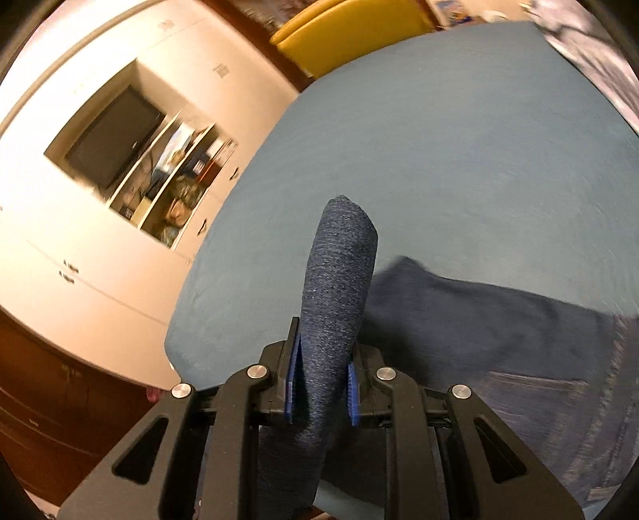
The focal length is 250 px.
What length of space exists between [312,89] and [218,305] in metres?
1.164

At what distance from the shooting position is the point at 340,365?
3.62 inches

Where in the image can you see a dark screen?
(112, 140)

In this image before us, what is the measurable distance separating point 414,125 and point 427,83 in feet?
0.753

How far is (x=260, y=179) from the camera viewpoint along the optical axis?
29.82 inches

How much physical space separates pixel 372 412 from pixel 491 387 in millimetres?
175

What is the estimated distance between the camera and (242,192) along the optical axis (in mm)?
805

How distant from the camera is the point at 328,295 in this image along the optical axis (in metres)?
0.097

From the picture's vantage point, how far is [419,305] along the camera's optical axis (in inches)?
10.13

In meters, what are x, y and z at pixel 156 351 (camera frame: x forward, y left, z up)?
(1.367, 1.171, -0.622)

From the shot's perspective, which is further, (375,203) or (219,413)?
(375,203)

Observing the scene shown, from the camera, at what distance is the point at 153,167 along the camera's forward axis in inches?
56.32

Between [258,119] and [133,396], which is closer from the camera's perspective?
[133,396]

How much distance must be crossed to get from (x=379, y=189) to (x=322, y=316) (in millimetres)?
358

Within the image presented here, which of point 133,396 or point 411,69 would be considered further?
point 133,396

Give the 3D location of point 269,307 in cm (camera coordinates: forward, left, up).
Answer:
(42.9, 9.3, -7.7)

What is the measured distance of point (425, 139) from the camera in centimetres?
39.4

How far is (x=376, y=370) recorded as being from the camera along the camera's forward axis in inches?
3.38
